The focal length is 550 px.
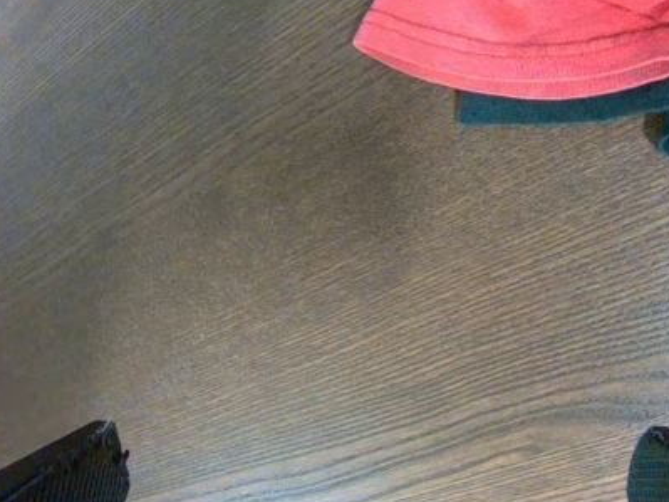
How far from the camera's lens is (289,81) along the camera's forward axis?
0.26 m

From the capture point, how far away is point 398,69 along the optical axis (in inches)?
9.13

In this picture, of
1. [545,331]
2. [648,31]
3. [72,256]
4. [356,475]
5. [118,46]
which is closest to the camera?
[648,31]

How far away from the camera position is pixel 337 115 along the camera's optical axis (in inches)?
9.85

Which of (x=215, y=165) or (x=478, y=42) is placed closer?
(x=478, y=42)

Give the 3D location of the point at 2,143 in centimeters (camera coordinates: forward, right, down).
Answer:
(35.4, -20.6, -6.7)

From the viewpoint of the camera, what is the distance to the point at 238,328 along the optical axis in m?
0.28

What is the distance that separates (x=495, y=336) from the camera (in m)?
0.22

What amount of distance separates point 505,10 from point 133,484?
0.31m

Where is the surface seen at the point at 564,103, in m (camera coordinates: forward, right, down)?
(0.203, 0.089, -0.057)

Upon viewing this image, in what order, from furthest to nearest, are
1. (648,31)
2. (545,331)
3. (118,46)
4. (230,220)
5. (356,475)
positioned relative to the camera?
(118,46) → (230,220) → (356,475) → (545,331) → (648,31)

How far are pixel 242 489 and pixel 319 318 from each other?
101mm

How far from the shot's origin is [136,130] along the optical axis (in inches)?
11.98

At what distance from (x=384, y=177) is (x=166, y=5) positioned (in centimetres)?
15.5

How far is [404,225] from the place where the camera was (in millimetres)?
237

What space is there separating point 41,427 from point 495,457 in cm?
27.7

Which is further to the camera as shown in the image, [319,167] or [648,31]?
[319,167]

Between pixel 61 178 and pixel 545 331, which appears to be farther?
pixel 61 178

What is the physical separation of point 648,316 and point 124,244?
262 mm

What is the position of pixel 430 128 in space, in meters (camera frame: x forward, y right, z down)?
(0.231, 0.041, -0.053)

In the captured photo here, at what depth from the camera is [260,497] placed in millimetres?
275

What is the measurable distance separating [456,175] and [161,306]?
0.17 metres

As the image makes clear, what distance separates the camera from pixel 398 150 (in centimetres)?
23.8
